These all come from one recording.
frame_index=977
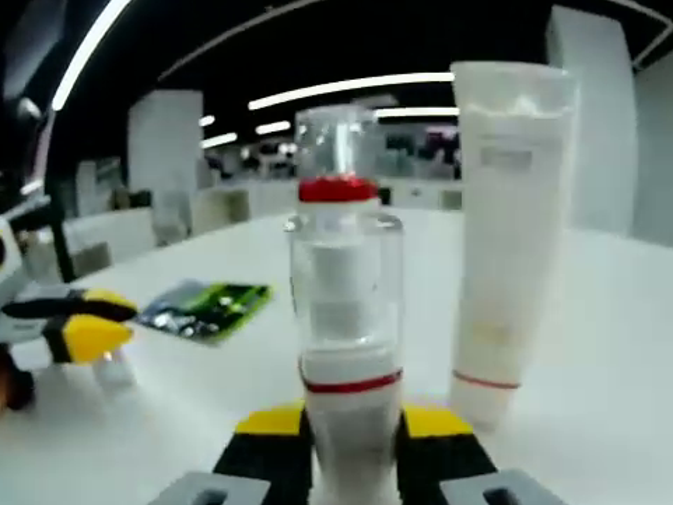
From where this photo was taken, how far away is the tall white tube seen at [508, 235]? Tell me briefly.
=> Roughly 0.106 m from the viewpoint.
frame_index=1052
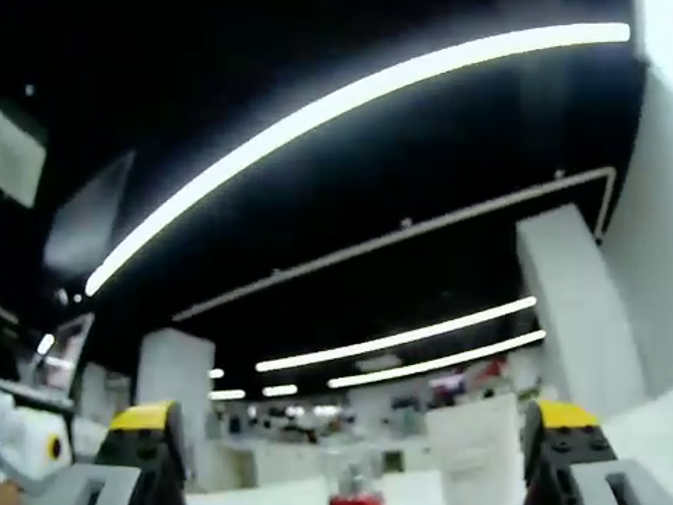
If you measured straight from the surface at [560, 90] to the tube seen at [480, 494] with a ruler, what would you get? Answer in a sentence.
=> It comes to 2.692 m.
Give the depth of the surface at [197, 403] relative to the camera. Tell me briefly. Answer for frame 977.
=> Looks like 0.165 m.
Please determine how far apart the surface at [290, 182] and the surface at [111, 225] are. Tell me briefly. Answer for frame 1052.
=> Looks like 2.010 m.
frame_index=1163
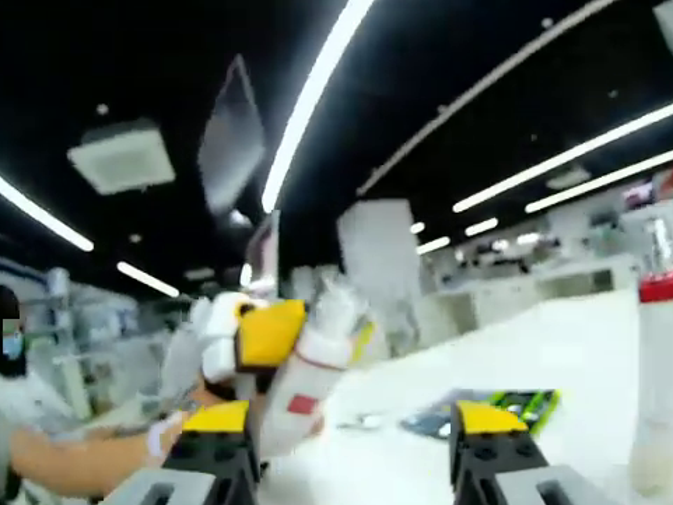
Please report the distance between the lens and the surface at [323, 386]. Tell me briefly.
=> Roughly 0.144 m.
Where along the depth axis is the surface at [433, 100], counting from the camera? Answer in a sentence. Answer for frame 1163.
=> That's 2.787 m.
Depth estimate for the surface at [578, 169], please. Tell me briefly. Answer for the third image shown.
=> Close to 3.566 m.
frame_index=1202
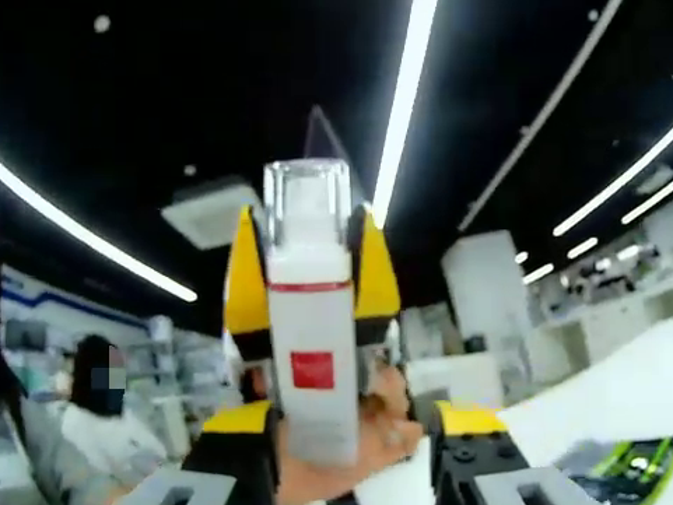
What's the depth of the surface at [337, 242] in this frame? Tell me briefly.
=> Roughly 0.099 m.
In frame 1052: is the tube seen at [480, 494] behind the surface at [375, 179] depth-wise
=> No
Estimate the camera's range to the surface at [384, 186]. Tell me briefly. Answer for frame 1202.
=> Close to 2.954 m.
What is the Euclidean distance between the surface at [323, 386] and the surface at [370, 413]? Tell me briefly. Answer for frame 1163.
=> Straight line: 0.258 m.
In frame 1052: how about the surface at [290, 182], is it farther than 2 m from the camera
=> Yes
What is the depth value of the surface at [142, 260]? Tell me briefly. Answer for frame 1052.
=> Approximately 3.292 m.
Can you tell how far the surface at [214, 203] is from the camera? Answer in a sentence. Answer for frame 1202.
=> Its depth is about 2.583 m.
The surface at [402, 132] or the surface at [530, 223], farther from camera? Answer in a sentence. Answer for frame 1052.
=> The farther one is the surface at [530, 223].
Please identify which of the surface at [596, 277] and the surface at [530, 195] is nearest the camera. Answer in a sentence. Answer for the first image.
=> The surface at [530, 195] is closer to the camera.
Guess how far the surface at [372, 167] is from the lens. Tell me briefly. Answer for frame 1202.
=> Estimated at 3.012 m.
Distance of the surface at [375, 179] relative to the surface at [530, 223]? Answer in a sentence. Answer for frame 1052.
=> They're about 1.634 m apart.
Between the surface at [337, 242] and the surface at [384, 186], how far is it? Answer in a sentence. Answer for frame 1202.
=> I'd say 2.970 m.
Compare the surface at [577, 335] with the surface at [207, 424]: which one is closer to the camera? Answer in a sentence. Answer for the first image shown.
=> The surface at [207, 424] is closer.
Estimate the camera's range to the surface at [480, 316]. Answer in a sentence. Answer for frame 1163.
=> The surface at [480, 316] sits about 2.709 m away.
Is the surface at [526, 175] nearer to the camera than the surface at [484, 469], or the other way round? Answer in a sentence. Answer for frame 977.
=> It looks like the surface at [484, 469] is nearer.
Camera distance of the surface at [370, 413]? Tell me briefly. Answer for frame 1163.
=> Maybe 0.352 m.
